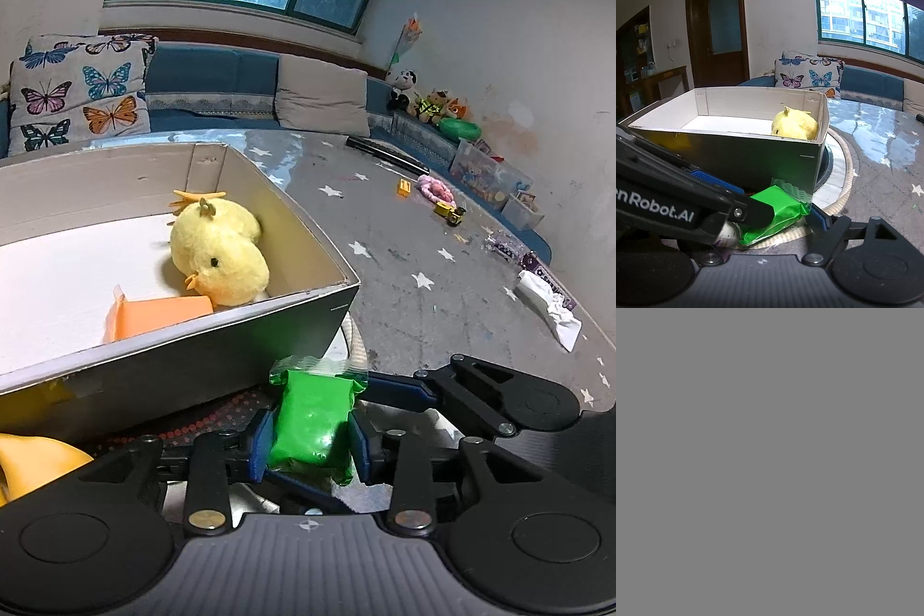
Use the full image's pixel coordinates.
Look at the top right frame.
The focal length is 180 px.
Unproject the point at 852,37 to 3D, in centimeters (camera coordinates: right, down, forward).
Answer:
(117.3, -164.6, 188.3)

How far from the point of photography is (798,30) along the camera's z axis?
5.128ft

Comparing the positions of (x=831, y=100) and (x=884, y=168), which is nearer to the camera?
(x=884, y=168)

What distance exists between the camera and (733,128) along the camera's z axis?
0.32 meters

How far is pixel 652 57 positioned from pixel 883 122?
3.15 meters

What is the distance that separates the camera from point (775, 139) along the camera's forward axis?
15.1 centimetres

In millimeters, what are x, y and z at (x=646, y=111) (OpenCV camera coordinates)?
(-467, -169, 538)

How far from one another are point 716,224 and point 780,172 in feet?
0.36

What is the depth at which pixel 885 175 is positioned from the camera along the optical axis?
0.20 meters

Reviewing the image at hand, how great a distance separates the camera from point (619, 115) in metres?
2.97

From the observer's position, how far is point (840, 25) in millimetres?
1829

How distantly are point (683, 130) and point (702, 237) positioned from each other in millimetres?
145

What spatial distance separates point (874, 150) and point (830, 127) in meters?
0.10

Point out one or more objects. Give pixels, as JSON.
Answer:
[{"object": "green packet", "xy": [776, 208]}]

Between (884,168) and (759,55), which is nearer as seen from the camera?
(884,168)

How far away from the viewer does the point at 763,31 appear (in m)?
1.65

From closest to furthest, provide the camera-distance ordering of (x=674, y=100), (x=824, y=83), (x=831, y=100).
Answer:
(x=674, y=100) → (x=831, y=100) → (x=824, y=83)

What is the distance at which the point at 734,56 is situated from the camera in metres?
2.06
